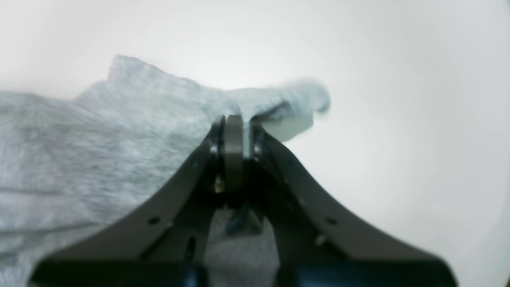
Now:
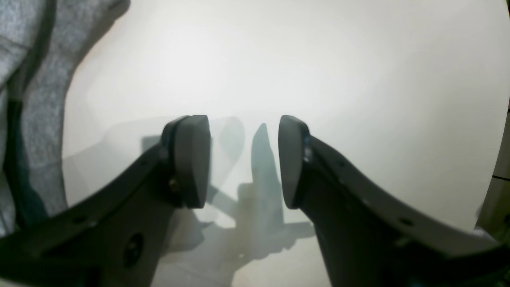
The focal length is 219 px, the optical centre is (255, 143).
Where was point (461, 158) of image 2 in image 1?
out of view
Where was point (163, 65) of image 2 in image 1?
out of view
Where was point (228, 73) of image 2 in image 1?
out of view
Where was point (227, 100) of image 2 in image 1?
out of view
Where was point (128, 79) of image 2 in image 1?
out of view
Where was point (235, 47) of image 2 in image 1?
out of view
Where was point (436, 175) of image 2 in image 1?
out of view
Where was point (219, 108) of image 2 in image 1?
out of view
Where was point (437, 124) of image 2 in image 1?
out of view
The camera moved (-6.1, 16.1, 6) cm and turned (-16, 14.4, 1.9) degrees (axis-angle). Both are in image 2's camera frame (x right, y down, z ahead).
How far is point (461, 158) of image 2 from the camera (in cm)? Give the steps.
Same point in image 1: out of view, so can't triangulate
Depth ≈ 20.7 cm
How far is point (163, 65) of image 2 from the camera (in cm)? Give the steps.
Same point in image 1: out of view, so can't triangulate
Depth ≈ 11.5 cm
